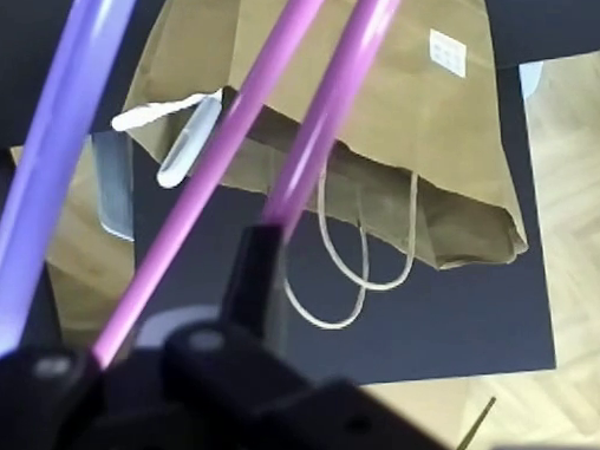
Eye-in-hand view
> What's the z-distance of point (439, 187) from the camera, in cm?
around 61.3 centimetres
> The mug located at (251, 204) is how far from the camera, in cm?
not in view
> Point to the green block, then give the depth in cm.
not in the image
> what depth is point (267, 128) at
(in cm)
around 66.2 centimetres
